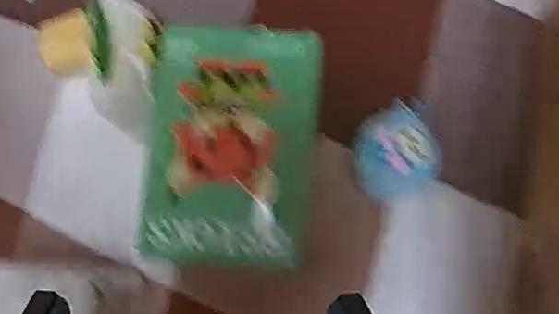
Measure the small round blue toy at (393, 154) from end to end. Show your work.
Physical size ≈ 4.1 cm
Edge pixels: (373, 113), (413, 193)
Size in pixels = √((413 - 373)² + (193 - 113)²) = 89 px
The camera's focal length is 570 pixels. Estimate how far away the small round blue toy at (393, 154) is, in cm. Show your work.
Distance = focal length · physical size / size in pixels = 570 · 4.1 / 89 = 26.3 cm
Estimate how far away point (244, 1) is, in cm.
30.2
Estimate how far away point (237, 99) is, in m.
0.253
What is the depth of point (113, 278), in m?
0.271
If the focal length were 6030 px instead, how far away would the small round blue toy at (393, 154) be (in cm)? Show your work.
Distance = focal length · physical size / size in pixels = 6030 · 4.1 / 89 = 277.8 cm
